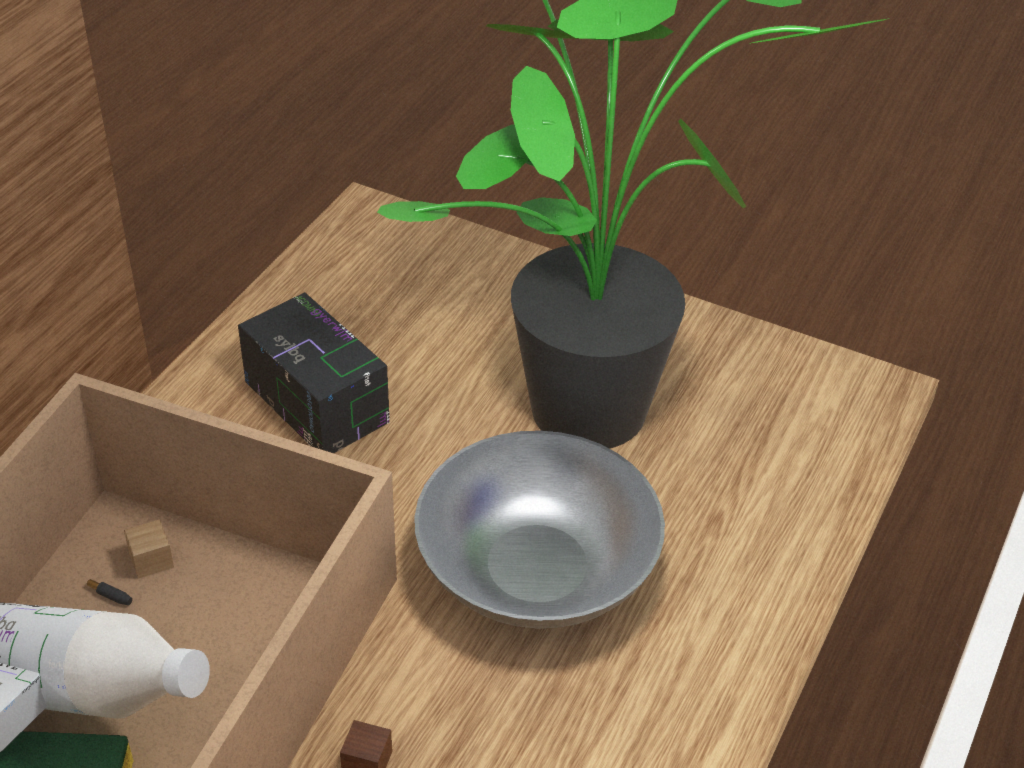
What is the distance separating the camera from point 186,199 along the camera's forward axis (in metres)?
3.046

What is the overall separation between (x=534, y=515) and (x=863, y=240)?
1950 mm

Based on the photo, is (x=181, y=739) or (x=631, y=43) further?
(x=631, y=43)

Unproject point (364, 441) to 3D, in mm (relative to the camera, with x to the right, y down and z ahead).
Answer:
(-122, 47, 1271)

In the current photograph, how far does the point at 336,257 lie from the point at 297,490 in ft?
1.228

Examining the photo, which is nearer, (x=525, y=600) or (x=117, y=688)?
(x=117, y=688)

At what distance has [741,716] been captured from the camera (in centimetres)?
108.6

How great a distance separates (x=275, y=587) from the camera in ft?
3.791

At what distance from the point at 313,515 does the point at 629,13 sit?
0.429 meters

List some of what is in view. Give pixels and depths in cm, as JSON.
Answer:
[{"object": "block", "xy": [366, 746], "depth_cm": 103.0}, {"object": "bottle", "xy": [97, 659], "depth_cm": 97.5}]

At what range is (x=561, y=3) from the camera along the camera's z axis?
3626mm

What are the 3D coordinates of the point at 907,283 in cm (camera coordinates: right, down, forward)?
(74.8, -19.0, 291.1)

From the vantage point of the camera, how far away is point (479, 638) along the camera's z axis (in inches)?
44.47

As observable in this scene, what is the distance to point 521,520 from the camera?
47.51 inches

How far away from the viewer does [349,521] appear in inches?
41.34

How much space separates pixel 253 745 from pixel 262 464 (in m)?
0.226

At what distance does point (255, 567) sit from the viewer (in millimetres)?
1169
